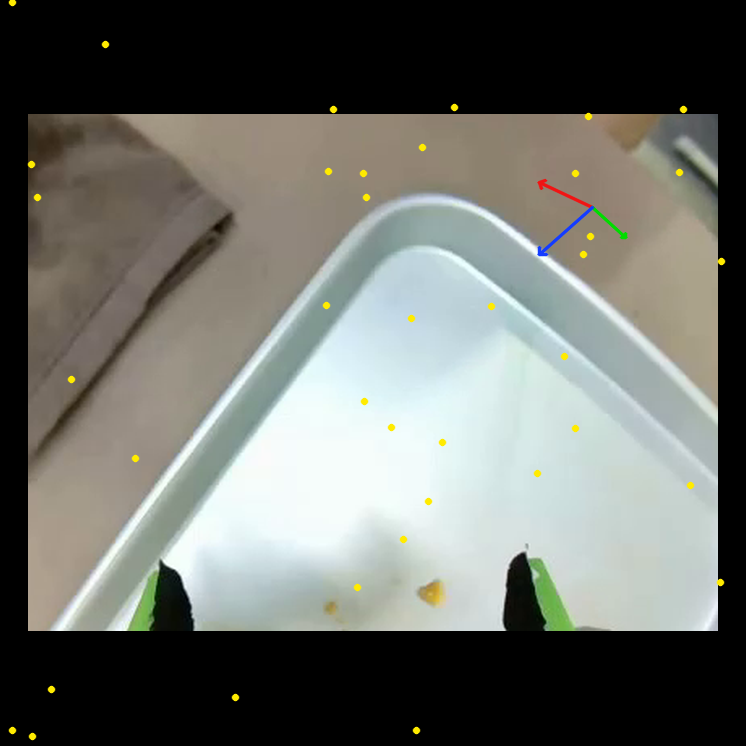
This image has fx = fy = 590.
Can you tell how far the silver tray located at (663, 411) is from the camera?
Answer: Approximately 285 mm.
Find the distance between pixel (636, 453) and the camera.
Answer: Its depth is about 285 mm.
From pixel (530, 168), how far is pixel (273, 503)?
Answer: 223 mm or so.
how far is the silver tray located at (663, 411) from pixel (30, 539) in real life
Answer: Looks like 311 mm.
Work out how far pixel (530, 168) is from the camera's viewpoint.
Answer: 309 mm or so.
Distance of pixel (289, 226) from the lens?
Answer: It's about 271 mm away.
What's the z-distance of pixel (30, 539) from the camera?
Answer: Approximately 217 mm.
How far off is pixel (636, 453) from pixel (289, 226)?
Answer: About 207 mm, straight-line.
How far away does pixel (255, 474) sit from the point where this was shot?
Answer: Estimated at 240 mm.
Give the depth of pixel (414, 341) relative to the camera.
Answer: 269 mm from the camera.
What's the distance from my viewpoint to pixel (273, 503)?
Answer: 240 mm, roughly.
